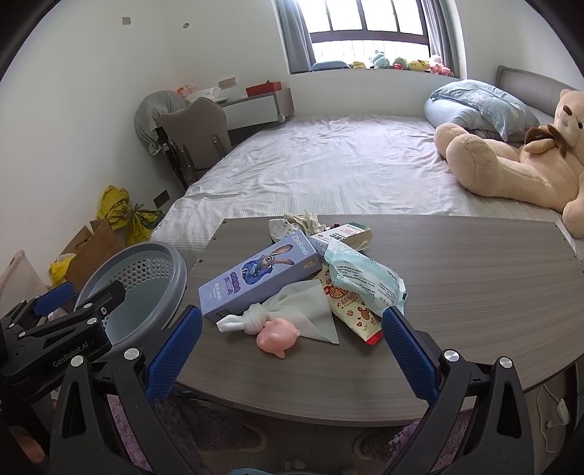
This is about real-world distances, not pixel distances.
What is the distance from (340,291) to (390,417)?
0.142m

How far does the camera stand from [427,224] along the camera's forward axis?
0.322 m

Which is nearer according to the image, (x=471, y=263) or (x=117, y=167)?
(x=471, y=263)

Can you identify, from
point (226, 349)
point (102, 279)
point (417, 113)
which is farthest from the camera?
point (417, 113)

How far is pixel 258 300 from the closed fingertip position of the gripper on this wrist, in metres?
0.132

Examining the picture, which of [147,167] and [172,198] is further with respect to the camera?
[172,198]

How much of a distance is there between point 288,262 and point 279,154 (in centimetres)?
83.5

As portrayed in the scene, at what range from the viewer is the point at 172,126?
113.5cm

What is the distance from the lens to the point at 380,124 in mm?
1195

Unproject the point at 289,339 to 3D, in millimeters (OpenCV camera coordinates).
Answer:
(-2, 88, 196)

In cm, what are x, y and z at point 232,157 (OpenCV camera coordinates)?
(-30.7, -44.8, 106.2)

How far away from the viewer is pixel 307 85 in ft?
4.695

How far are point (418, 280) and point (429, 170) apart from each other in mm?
613

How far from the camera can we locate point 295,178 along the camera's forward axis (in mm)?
733

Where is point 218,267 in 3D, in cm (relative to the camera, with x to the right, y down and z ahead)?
(-11.6, 3.6, 33.9)

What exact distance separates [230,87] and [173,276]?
1.864 metres

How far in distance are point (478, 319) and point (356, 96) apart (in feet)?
5.743

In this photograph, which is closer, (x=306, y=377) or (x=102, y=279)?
(x=306, y=377)

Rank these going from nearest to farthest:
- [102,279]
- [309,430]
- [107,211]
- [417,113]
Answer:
1. [102,279]
2. [309,430]
3. [107,211]
4. [417,113]

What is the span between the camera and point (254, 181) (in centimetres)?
78.3

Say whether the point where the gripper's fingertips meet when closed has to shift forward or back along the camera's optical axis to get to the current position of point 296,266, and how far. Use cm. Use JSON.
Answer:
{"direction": "forward", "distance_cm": 11.2}

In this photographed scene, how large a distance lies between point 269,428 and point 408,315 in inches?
27.34

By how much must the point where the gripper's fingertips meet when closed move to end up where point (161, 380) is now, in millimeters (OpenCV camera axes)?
(-51, 15, -66)

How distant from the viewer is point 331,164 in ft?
2.570

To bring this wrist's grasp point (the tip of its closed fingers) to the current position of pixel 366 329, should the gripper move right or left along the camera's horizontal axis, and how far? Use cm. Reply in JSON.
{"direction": "right", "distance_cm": 6.9}

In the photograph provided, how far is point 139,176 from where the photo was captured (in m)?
1.321

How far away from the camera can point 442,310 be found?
21.1 centimetres
